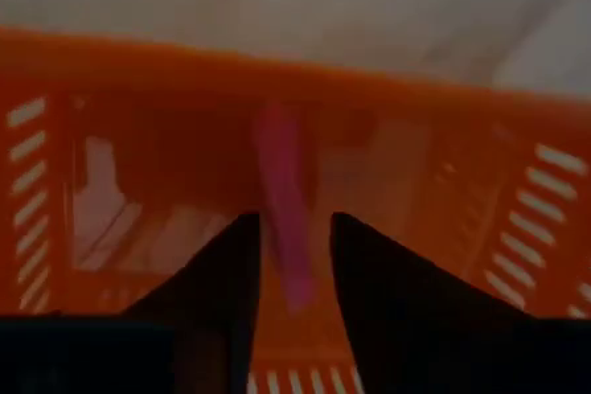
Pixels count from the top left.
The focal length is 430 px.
sideways alignment to the pink eraser @ [280, 204] (metres; count right as positive):
-0.005
end effector to the pink eraser @ [280, 204] axial (metres):
0.013
